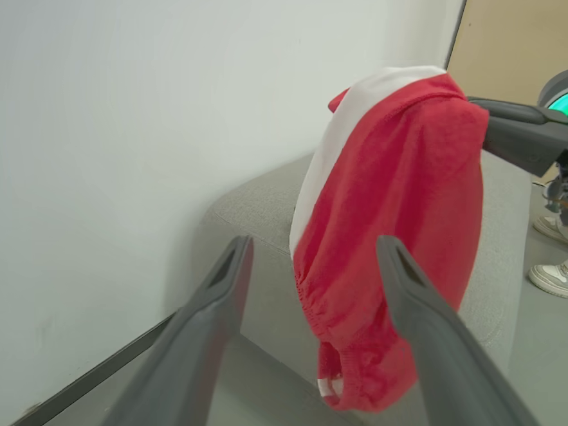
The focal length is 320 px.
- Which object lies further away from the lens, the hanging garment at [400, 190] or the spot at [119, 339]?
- The spot at [119, 339]
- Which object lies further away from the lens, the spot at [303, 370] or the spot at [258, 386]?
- The spot at [258, 386]
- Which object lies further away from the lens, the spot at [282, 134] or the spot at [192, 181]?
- The spot at [282, 134]
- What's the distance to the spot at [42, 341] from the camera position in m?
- 0.525 m
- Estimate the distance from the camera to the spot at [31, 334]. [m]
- 0.506 m
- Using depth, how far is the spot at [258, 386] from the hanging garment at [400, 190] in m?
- 0.531 m
